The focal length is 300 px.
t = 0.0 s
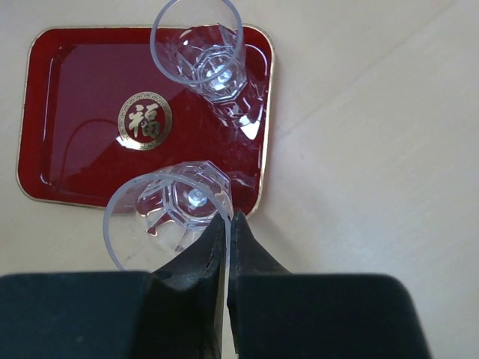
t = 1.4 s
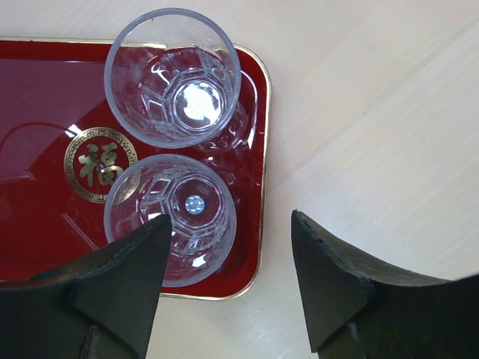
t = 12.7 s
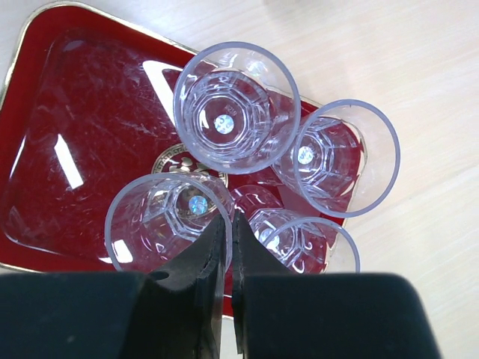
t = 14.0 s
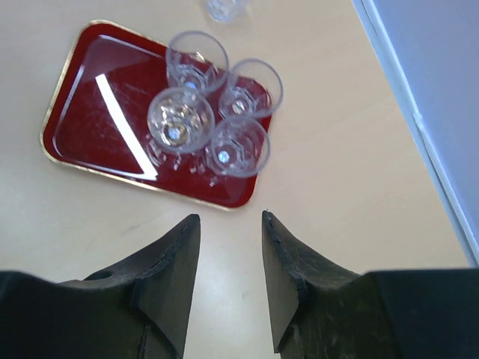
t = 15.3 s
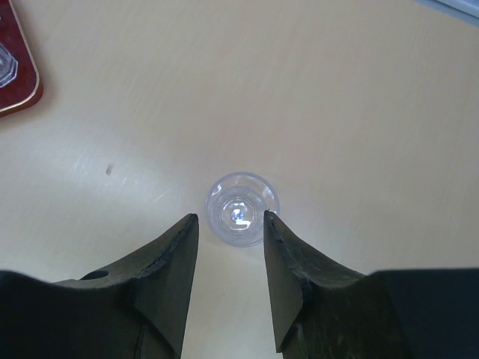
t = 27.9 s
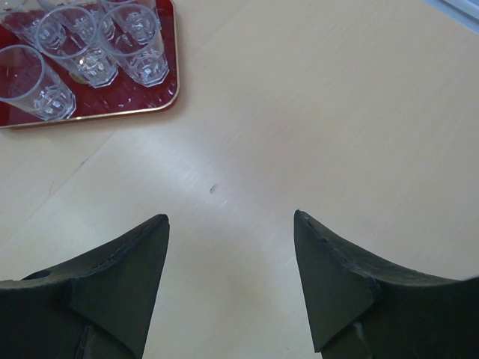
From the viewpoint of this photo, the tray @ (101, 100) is 14.0 inches away.
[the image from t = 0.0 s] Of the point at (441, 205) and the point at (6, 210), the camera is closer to the point at (441, 205).
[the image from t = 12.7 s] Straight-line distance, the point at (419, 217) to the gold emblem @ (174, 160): 8.5 inches.
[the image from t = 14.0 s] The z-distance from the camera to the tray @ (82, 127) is 12.4 inches.
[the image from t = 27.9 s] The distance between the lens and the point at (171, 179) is 13.3 inches.
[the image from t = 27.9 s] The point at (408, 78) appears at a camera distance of 14.1 inches.
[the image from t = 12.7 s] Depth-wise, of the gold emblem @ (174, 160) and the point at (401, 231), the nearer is the gold emblem @ (174, 160).
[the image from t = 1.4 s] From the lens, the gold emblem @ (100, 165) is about 8.3 inches away.
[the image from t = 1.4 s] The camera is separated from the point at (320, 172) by 8.1 inches.
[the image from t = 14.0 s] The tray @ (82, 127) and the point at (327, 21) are 15.0 inches apart.
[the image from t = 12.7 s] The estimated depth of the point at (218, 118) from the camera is 7.8 inches.
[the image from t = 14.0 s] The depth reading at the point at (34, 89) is 12.1 inches.
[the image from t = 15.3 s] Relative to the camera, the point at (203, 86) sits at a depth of 13.6 inches.
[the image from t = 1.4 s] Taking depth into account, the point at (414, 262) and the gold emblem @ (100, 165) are 9.2 inches apart.
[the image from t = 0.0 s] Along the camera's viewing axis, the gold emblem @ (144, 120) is 10.8 inches out.
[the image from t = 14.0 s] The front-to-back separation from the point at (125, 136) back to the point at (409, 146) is 6.0 inches.
